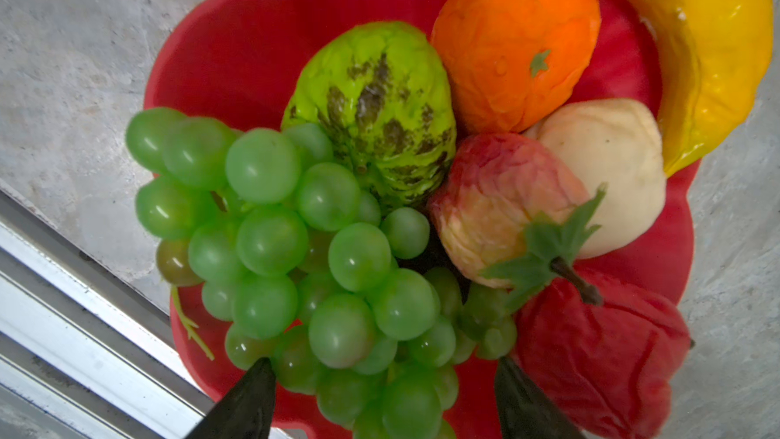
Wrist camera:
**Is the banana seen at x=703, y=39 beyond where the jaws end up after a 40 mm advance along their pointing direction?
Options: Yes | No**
Yes

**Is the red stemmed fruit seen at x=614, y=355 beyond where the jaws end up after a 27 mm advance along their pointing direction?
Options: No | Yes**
No

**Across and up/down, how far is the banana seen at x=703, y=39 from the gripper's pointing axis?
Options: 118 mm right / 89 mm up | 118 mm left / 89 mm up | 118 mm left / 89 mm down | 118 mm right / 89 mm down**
118 mm right / 89 mm up

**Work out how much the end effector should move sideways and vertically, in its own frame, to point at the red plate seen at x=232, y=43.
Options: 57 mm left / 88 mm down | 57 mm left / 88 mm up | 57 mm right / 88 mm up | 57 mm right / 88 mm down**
57 mm left / 88 mm up

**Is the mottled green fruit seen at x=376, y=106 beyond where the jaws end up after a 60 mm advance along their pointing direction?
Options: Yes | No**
No

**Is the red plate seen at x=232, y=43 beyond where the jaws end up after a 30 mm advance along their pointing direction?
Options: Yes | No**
Yes

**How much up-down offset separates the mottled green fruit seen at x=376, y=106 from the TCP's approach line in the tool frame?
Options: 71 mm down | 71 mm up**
71 mm up

